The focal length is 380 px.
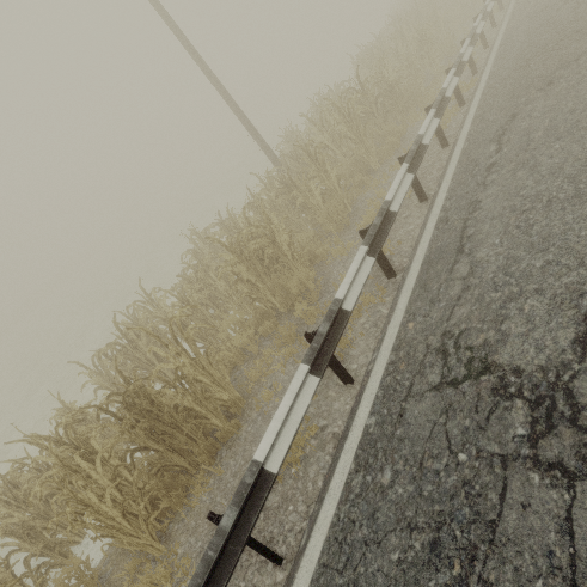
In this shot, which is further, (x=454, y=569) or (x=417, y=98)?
(x=417, y=98)

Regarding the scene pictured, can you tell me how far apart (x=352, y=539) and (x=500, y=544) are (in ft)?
3.66

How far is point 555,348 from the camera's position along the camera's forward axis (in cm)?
317

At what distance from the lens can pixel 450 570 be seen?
2.44 meters

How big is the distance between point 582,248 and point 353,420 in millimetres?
2795

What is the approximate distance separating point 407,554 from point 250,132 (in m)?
13.0

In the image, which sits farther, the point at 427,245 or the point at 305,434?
the point at 427,245

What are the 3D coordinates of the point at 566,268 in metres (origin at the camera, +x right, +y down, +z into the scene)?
(2.59, -0.23, 3.72)

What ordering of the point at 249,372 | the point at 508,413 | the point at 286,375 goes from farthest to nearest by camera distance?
the point at 249,372, the point at 286,375, the point at 508,413

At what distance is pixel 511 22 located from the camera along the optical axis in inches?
462

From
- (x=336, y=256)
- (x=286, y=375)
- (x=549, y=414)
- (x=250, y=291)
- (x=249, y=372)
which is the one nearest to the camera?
(x=549, y=414)

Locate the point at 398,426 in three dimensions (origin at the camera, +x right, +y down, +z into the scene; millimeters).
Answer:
(981, 1249, 3547)

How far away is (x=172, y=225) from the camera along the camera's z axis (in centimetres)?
3201

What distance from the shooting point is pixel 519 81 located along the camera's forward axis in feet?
25.9

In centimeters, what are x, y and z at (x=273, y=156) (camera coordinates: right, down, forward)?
(-72, -474, 1352)

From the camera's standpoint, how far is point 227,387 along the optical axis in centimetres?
549

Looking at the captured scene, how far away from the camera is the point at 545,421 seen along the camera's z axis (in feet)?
9.14

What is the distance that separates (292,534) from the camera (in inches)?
138

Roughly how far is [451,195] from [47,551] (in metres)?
8.32

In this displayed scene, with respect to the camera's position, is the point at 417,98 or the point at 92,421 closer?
the point at 92,421

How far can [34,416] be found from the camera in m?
14.5
